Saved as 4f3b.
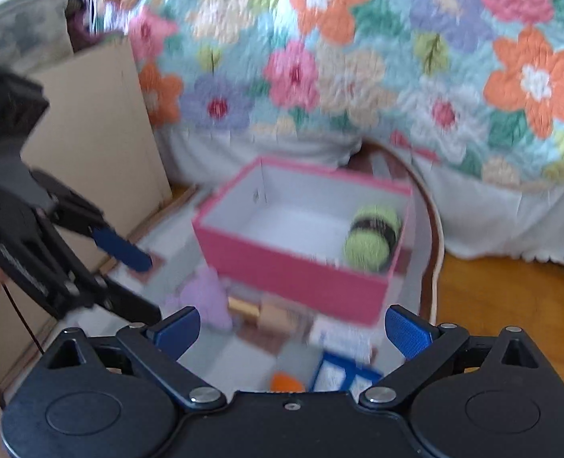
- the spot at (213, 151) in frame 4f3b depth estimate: 62.8 centimetres
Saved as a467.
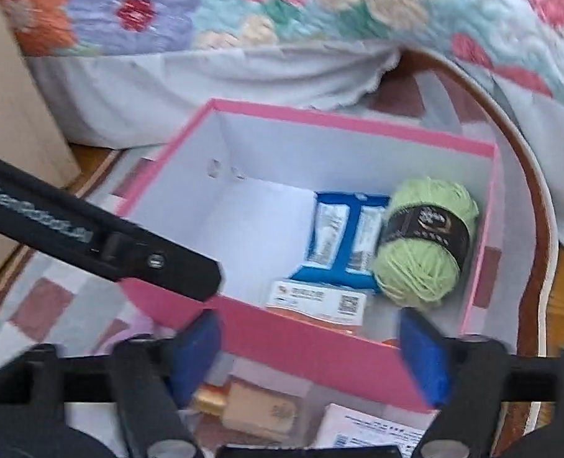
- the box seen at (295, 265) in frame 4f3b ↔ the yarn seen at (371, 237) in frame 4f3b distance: 11.9 centimetres
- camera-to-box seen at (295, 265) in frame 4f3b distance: 36.5 centimetres
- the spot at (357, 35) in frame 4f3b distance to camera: 35.9 centimetres
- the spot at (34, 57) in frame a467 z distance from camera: 52.9 centimetres
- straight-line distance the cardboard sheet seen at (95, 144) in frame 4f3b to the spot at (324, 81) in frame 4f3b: 41.6 centimetres
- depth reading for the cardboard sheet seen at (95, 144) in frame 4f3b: 44.7 centimetres
